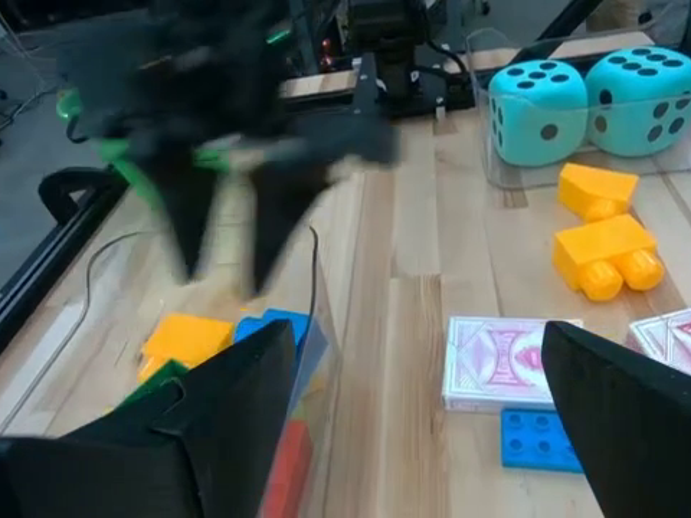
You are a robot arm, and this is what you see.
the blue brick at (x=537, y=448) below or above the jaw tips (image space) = Below.
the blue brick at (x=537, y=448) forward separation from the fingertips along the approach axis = 120 mm.
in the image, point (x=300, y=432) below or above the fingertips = Below.
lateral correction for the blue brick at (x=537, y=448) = Right.
